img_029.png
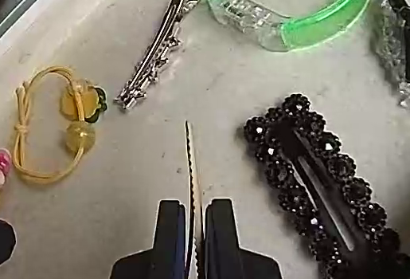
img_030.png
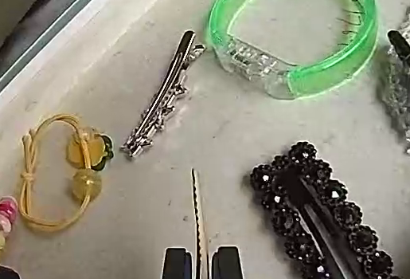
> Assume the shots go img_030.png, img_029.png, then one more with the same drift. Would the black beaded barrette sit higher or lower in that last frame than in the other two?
higher
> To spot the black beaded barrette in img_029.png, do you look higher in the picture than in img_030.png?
yes
